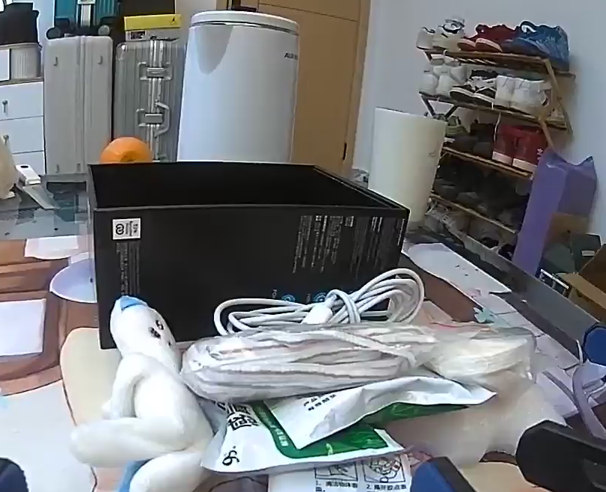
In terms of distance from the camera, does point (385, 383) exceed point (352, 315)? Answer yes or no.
no

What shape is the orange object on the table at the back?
Round

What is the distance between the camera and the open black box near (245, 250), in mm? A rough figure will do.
about 229 millimetres

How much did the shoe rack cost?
Can't tell from the photo

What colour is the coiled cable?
White

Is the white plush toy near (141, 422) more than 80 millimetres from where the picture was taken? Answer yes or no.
yes

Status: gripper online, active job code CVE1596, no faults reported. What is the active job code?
CVE1596

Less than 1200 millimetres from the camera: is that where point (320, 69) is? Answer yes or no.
no

